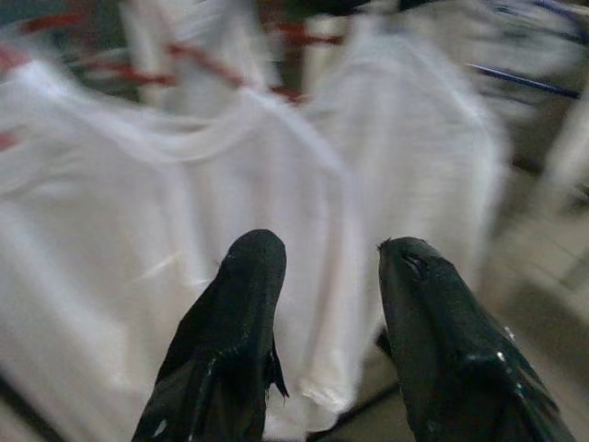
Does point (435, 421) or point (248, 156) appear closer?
point (435, 421)

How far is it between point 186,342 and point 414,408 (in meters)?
0.04

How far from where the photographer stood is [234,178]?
0.26 metres

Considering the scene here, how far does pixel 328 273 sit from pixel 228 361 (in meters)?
0.23

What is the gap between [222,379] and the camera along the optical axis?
2.39 inches

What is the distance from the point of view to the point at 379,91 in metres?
0.30

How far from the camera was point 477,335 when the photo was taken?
0.199ft

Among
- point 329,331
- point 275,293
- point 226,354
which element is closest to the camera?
point 226,354

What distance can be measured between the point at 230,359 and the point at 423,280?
0.04m

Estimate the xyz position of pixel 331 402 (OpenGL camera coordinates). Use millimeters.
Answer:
(33, -178, -364)

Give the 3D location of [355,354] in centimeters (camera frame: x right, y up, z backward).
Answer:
(5.4, -12.5, -34.7)

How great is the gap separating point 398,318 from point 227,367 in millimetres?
40

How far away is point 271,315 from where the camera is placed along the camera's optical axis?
7.9 centimetres

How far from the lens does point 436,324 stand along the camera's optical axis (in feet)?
0.21

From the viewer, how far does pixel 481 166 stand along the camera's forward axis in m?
0.30

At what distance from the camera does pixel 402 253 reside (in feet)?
0.28

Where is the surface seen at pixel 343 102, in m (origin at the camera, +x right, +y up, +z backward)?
(0.038, 0.098, -0.312)

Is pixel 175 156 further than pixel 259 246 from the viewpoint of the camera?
Yes

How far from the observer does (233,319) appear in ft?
0.22

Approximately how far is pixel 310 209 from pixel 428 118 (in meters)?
0.13

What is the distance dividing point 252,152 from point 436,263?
18.8cm

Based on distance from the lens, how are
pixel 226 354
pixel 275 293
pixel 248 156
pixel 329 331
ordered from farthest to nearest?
pixel 329 331 → pixel 248 156 → pixel 275 293 → pixel 226 354

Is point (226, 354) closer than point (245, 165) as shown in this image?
Yes
